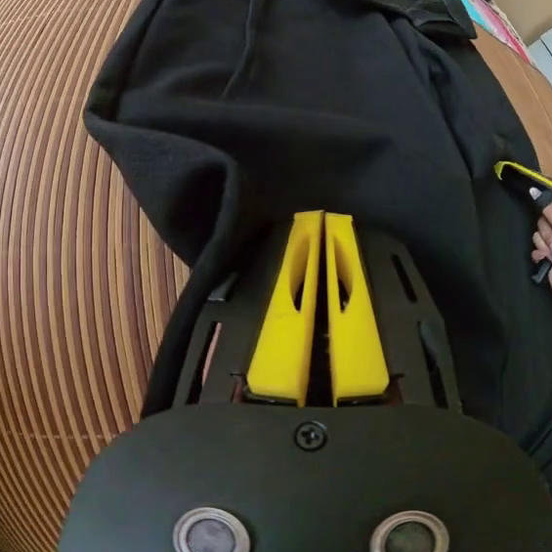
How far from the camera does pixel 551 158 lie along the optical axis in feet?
1.497

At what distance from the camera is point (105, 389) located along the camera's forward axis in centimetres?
15.0

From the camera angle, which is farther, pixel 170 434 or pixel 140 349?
pixel 140 349

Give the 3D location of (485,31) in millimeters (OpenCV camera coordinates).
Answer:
(670, -785, 477)

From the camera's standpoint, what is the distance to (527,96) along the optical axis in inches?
18.77

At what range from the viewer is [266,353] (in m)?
0.074

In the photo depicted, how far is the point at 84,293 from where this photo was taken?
15.3cm

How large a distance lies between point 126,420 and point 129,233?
0.117 m

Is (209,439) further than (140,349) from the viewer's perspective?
No

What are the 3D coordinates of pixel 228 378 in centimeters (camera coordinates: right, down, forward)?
(-1.3, 2.7, 7.1)

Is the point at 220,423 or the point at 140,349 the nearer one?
the point at 220,423

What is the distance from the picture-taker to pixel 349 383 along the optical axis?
2.64 inches

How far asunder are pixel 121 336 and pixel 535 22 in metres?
2.848

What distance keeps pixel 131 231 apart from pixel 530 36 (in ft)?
9.420

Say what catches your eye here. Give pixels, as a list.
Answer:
- black pants (339, 75)

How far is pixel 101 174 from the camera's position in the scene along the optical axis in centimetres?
16.0

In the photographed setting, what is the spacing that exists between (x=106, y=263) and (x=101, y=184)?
0.173ft

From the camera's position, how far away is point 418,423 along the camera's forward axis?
0.050 metres
